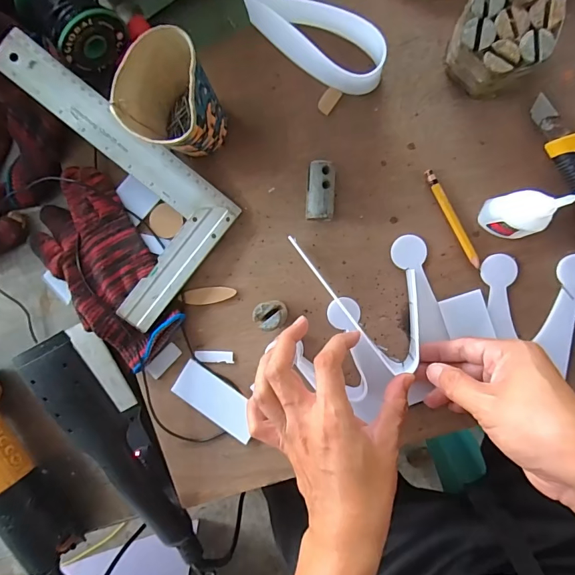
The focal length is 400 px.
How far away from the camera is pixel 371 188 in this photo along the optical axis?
37.4 centimetres

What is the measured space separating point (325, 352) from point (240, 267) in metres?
0.132

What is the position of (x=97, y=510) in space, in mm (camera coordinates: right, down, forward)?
(-213, 250, 451)

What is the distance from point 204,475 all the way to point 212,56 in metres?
0.412

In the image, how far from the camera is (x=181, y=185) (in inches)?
14.97

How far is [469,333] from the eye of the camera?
1.196 ft

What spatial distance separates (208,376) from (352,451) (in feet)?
0.559

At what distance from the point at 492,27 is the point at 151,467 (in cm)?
49.1

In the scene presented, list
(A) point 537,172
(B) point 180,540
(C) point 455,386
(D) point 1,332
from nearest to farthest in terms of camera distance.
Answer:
1. (C) point 455,386
2. (A) point 537,172
3. (B) point 180,540
4. (D) point 1,332

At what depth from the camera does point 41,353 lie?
350mm

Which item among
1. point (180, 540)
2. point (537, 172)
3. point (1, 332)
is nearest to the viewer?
point (537, 172)

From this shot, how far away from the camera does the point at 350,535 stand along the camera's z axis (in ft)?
0.921

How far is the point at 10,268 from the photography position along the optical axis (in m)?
0.441

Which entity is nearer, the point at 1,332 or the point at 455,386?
the point at 455,386

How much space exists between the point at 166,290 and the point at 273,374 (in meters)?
0.143

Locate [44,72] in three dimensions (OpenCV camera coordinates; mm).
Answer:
(-221, -196, 367)

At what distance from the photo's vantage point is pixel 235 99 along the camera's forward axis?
0.383 m

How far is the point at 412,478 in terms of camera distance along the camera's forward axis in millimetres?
1131

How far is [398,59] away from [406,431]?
0.340m

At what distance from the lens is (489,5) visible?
30.7cm

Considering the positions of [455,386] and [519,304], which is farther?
[519,304]

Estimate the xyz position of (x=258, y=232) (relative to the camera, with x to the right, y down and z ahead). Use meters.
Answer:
(-0.028, -0.053, 0.388)

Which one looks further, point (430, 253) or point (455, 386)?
point (430, 253)
